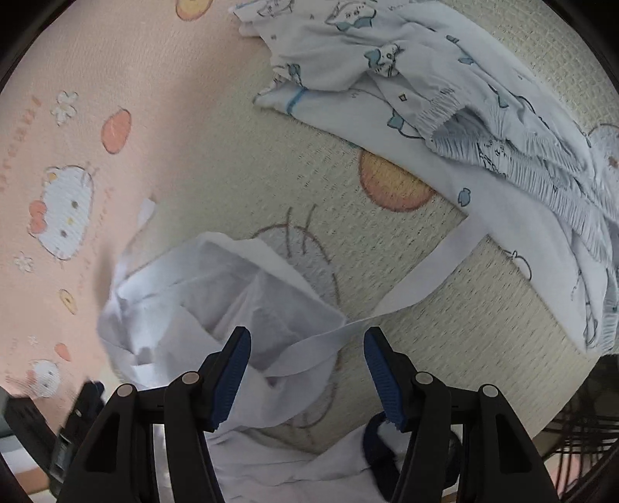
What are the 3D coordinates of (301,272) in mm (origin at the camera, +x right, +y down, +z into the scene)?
(-4, 4, 145)

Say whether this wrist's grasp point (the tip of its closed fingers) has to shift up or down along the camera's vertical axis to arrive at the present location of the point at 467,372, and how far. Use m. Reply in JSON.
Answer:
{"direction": "down", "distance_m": 0.028}

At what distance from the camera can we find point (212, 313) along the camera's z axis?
0.553ft

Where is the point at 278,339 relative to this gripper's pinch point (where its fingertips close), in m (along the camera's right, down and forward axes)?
(-0.020, 0.010, 0.016)

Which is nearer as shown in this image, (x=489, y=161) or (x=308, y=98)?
(x=489, y=161)

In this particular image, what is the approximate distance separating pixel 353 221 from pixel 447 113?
0.282ft

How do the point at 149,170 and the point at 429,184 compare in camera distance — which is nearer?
the point at 429,184

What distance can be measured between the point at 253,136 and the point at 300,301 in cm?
12.0

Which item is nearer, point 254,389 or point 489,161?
point 489,161

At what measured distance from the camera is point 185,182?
0.174 metres

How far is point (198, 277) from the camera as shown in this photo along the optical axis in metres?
0.172

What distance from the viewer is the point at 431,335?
0.392 feet

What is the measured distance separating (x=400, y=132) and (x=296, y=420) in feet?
0.671

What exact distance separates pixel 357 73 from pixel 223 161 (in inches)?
4.54

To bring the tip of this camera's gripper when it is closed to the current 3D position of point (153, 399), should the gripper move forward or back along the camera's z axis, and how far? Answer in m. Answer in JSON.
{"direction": "back", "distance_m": 0.067}

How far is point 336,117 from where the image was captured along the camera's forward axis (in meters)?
0.129

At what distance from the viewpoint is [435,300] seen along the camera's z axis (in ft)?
0.388

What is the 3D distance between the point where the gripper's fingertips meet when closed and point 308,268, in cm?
3.8

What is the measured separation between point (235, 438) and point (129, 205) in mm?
256

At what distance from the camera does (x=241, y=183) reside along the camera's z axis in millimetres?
156

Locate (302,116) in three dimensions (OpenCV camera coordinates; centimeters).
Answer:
(-0.4, -9.9, 13.7)

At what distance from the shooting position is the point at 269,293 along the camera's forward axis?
149 mm

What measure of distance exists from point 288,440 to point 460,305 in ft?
0.522

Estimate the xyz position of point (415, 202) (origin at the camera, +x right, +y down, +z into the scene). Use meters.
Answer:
(0.060, -0.035, 0.121)

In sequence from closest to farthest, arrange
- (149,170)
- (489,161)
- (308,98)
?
(489,161) → (308,98) → (149,170)

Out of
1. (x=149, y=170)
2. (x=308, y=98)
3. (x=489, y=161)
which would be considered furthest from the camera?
(x=149, y=170)

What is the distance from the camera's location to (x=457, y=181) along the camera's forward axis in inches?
4.24
